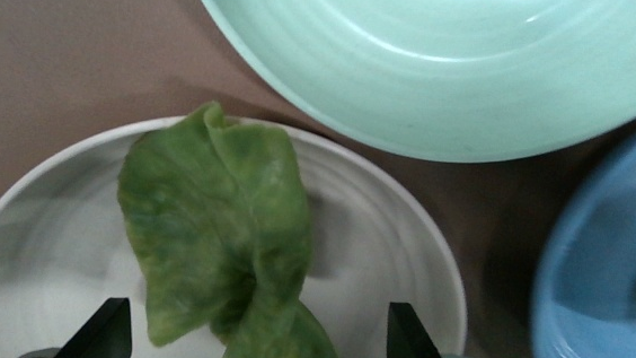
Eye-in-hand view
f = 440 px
Pushing it away from the image centre, which direction does the lettuce at x=222, y=243 go: left or right?
Left
To set a cup down right next to the lettuce at x=222, y=243, which side of the image should it go on, right or left?
Left
